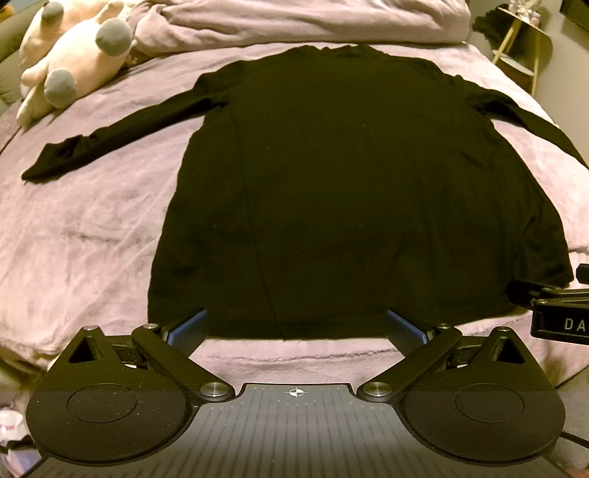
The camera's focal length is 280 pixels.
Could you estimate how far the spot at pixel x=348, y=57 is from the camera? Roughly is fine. 444 mm
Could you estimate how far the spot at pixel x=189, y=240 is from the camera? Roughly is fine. 225 mm
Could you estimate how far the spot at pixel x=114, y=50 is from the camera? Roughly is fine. 436 mm
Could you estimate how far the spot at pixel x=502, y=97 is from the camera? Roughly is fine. 367 mm
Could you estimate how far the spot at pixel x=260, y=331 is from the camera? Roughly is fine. 205 mm
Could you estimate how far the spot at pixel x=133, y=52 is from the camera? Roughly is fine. 543 mm
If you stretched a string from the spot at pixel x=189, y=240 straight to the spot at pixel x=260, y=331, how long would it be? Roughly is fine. 98 mm
